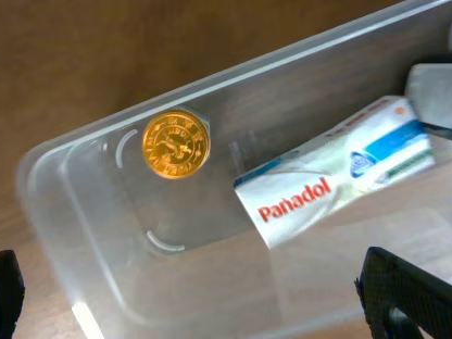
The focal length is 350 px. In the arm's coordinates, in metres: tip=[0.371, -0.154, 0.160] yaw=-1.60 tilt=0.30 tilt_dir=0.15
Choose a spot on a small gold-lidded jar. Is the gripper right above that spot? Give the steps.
Small gold-lidded jar: at (175, 134)
Where the gripper would land: (204, 169)
Offset right in the image ≈ -0.018 m
Offset up in the image ≈ 0.021 m
Image right, in the arm's axes = (cos(yaw), sin(yaw)) = (cos(-1.60), sin(-1.60)) = (-0.029, -1.000)
Image up, in the arm's axes = (-sin(yaw), cos(yaw)) = (1.000, -0.029)
Move = offset right × image right + offset up × image up = -0.018 × (-0.029, -1.000) + 0.021 × (1.000, -0.029) = (0.022, 0.017) m
Goal = tip + move = (0.371, -0.154) + (0.022, 0.017) = (0.393, -0.137) m
Length of the move = √(0.022² + 0.017²) = 0.028 m
Lined up (within 0.02 m)? 0.028 ≥ 0.02, so no
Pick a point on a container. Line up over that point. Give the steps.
Container: at (170, 273)
Where the gripper would land: (204, 169)
Offset right in the image ≈ -0.028 m
Offset up in the image ≈ -0.099 m
Image right, in the arm's axes = (cos(yaw), sin(yaw)) = (cos(-1.60), sin(-1.60)) = (-0.029, -1.000)
Image up, in the arm's axes = (-sin(yaw), cos(yaw)) = (1.000, -0.029)
Move = offset right × image right + offset up × image up = -0.028 × (-0.029, -1.000) + (-0.099) × (1.000, -0.029) = (-0.098, 0.031) m
Goal = tip + move = (0.371, -0.154) + (-0.098, 0.031) = (0.273, -0.123) m
Length of the move = √((-0.098)² + 0.031²) = 0.103 m
Lined up already (within 0.02 m)? 0.103 ≥ 0.02, so no
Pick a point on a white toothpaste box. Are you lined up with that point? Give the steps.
White toothpaste box: at (373, 150)
Where the gripper would land: (204, 169)
Offset right in the image ≈ 0.106 m
Offset up in the image ≈ 0.010 m
Image right, in the arm's axes = (cos(yaw), sin(yaw)) = (cos(-1.60), sin(-1.60)) = (-0.029, -1.000)
Image up, in the arm's axes = (-sin(yaw), cos(yaw)) = (1.000, -0.029)
Move = offset right × image right + offset up × image up = 0.106 × (-0.029, -1.000) + 0.010 × (1.000, -0.029) = (0.007, -0.106) m
Goal = tip + move = (0.371, -0.154) + (0.007, -0.106) = (0.378, -0.260) m
Length of the move = √(0.007² + (-0.106)²) = 0.106 m
Lined up (within 0.02 m)? 0.106 ≥ 0.02, so no
